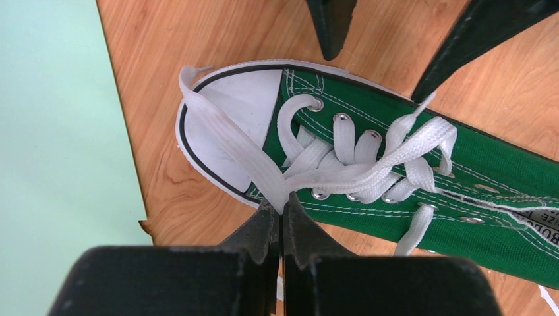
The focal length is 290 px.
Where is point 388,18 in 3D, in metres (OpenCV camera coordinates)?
(0.067, -0.092, 0.181)

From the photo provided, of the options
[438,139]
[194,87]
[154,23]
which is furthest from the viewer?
[154,23]

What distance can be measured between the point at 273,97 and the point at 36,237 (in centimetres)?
21.1

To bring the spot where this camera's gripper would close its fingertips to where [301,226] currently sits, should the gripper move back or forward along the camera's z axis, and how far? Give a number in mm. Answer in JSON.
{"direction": "back", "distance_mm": 53}

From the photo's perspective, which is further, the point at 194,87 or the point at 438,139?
the point at 194,87

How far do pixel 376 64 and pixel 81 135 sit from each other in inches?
8.36

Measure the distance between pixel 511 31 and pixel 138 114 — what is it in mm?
208

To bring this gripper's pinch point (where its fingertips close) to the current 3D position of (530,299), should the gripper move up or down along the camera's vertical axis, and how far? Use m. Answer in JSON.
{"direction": "down", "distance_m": 0.071}

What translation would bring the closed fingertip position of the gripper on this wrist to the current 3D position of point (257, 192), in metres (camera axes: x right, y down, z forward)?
(-0.013, 0.000, 0.005)

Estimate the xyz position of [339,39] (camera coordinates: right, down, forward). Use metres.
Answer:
(0.027, -0.060, 0.141)

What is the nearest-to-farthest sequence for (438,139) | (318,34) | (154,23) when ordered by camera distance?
(438,139)
(318,34)
(154,23)

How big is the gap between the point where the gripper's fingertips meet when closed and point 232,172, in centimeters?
3.0

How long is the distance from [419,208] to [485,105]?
95mm

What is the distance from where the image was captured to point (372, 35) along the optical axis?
183mm

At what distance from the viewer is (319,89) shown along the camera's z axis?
0.503 ft

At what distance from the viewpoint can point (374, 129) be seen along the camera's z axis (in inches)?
5.65

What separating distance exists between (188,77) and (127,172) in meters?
0.09

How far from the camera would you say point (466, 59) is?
10.1cm

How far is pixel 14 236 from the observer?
0.21 metres

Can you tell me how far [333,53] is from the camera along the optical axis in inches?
5.72

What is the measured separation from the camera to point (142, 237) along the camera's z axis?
0.663 ft

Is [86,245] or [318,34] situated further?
[86,245]

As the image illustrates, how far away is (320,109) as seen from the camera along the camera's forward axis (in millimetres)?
147

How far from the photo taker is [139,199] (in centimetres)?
20.1

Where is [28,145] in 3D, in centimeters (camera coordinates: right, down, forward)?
(-19.1, -1.2, 20.9)

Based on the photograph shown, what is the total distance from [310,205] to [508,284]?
5.76 inches

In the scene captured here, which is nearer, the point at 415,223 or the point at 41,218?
the point at 415,223
